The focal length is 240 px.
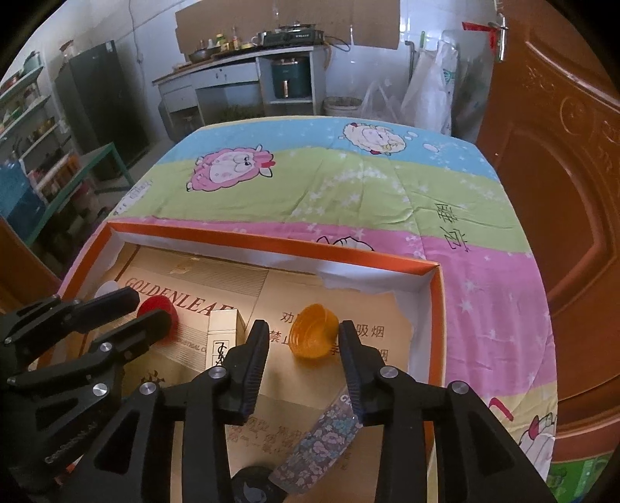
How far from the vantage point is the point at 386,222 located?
7.68 inches

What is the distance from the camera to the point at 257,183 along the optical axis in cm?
24.2

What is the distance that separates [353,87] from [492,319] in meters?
1.818

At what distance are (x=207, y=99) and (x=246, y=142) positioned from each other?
1572 millimetres

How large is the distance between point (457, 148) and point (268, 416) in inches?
16.00

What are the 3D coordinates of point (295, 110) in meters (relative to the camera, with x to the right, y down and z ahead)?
(-0.065, -1.007, 1.325)

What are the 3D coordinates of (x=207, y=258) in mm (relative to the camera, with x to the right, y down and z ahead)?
(-79, -5, 181)

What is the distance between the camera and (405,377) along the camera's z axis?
7.4cm

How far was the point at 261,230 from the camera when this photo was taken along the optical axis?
0.198 m

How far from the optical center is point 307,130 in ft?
1.040

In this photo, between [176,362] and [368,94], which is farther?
[368,94]

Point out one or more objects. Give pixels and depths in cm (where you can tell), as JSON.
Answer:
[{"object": "gold box", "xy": [223, 341], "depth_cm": 12.1}, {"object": "black round lid", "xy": [252, 486]}, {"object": "floral-patterned flat box", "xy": [322, 445], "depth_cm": 8.7}, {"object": "orange-rimmed cardboard tray", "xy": [271, 242], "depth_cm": 15.0}, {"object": "red cap", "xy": [155, 304]}, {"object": "orange cap", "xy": [315, 336], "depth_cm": 12.9}]

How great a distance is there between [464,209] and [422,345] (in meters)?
0.165

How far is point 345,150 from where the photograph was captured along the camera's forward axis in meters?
0.270

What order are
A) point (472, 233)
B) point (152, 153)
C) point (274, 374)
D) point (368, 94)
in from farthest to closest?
point (152, 153) → point (368, 94) → point (472, 233) → point (274, 374)

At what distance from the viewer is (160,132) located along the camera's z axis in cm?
195.5

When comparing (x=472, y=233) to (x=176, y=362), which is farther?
(x=472, y=233)

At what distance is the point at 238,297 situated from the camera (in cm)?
15.7
